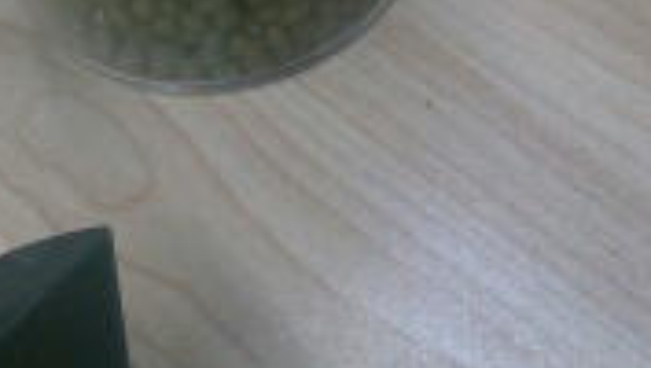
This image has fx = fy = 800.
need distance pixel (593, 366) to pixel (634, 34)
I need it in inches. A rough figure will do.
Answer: 2 inches
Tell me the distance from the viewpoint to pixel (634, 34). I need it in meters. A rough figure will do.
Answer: 0.11 meters
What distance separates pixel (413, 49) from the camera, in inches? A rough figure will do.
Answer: 5 inches
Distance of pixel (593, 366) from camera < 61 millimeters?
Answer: nope
